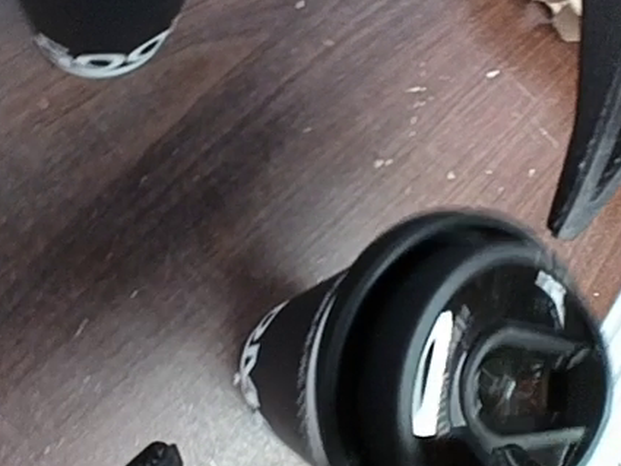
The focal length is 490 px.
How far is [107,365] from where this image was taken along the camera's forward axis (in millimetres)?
186

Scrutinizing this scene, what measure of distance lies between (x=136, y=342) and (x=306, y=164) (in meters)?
0.109

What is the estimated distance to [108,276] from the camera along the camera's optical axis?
19.0cm

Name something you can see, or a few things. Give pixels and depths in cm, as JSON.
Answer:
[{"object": "cup", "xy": [434, 380], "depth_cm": 9.8}]

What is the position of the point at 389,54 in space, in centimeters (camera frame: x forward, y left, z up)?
(24.7, -4.1, 9.4)

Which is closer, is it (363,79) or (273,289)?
(273,289)

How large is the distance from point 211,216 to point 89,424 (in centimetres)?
10.3

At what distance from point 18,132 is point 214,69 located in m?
0.092

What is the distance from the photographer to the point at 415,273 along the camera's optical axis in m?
0.109

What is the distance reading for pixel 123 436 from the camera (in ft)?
0.607

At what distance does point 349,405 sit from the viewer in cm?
10.1

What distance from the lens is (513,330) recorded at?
4.27 inches

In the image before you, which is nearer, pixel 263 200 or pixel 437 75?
pixel 263 200

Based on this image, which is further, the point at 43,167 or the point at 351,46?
the point at 351,46

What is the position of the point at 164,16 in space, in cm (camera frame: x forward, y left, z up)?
(15.8, 5.3, 7.6)

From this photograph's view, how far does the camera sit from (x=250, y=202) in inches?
8.42

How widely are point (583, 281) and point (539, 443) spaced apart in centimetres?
22.1

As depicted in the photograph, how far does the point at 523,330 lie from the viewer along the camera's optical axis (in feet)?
0.360
